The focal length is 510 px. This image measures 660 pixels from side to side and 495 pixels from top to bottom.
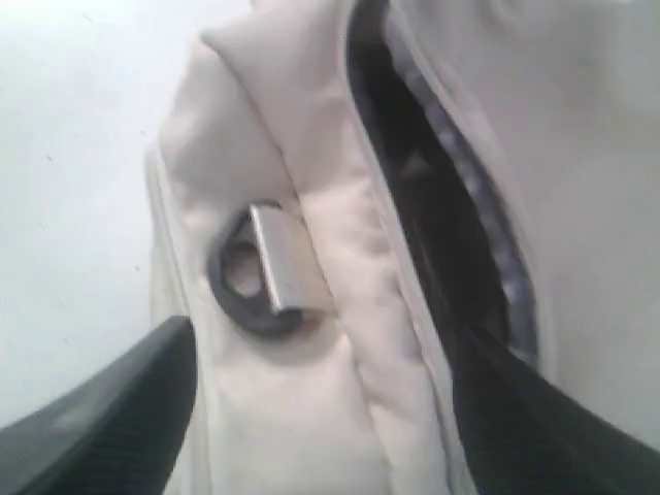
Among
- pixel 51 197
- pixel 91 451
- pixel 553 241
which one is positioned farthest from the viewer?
pixel 51 197

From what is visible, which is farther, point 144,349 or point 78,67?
point 78,67

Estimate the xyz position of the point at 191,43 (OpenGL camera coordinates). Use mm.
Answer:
(-102, 134, -377)

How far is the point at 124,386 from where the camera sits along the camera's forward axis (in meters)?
0.08

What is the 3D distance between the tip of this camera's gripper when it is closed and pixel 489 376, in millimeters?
40

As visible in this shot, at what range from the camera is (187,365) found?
0.10 metres

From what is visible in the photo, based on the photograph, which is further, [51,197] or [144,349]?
[51,197]

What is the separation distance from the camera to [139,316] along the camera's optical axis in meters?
0.30

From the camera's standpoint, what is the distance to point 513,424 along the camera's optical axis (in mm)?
83

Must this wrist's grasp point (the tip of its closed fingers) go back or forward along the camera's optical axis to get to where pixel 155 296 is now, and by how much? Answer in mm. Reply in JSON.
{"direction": "forward", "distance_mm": 181}

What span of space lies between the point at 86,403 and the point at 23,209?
294mm

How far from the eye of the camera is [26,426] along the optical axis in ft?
0.23

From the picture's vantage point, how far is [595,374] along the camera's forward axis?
23.6 cm

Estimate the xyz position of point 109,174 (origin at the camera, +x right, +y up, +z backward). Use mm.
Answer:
(-144, 33, -336)

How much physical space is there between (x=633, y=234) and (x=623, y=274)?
2.3cm

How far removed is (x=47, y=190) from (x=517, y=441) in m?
0.33

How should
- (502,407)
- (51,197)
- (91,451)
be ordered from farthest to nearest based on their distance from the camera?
(51,197)
(502,407)
(91,451)

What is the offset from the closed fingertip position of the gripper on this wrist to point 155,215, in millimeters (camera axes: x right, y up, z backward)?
(-110, 38, -204)

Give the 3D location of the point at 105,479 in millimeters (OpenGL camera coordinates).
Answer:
(-29, -32, -66)

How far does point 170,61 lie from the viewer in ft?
1.22

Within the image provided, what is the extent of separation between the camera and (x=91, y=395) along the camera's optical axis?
8.1cm

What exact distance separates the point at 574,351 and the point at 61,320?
279 millimetres

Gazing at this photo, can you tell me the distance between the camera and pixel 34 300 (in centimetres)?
30.4

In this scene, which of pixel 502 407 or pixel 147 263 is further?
pixel 147 263

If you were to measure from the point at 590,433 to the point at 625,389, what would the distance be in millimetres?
189

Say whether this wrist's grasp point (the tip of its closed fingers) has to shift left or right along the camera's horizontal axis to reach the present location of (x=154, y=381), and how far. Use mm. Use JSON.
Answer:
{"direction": "left", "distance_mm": 29}

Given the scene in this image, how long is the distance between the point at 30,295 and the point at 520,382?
30.1 cm
